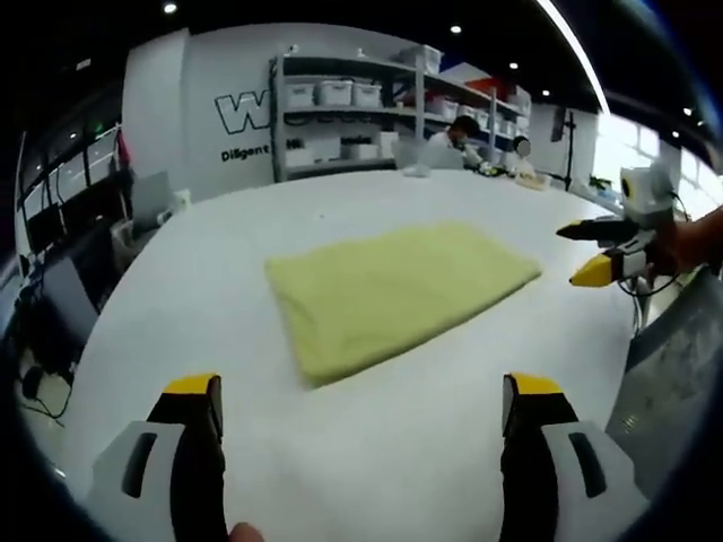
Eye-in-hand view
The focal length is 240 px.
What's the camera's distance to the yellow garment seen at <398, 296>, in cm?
Somewhere near 27.0cm.
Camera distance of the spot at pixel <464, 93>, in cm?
250.2cm from the camera.
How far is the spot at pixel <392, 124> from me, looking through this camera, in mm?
2753mm or so.
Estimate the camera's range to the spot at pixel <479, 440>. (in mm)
It's roughly 122mm from the lens.
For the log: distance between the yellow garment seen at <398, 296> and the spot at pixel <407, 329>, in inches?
approx 2.1in
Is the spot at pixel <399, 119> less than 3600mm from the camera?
yep
